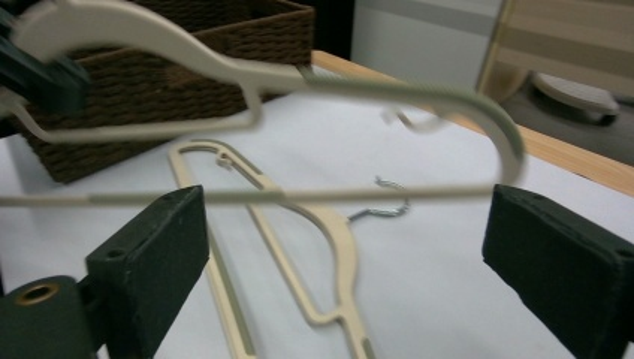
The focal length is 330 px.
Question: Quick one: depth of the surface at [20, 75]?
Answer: 161 mm

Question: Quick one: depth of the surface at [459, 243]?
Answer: 291 mm

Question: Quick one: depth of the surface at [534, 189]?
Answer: 339 mm

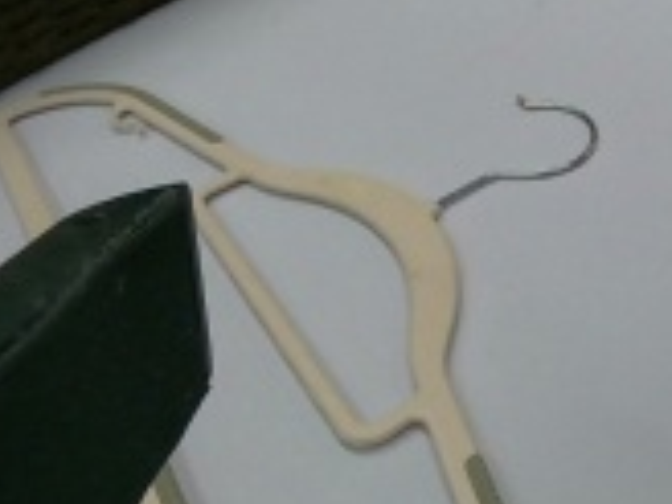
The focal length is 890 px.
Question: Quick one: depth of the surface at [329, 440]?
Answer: 278 mm

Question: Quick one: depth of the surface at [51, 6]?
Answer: 477 mm

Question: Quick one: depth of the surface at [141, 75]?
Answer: 466 mm

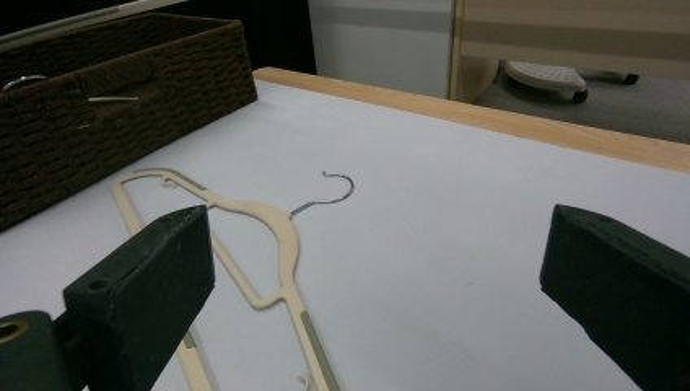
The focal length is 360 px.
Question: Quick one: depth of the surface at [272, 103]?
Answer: 553 mm

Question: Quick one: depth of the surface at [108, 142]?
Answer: 418 mm

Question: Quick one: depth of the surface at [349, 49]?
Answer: 1717 mm

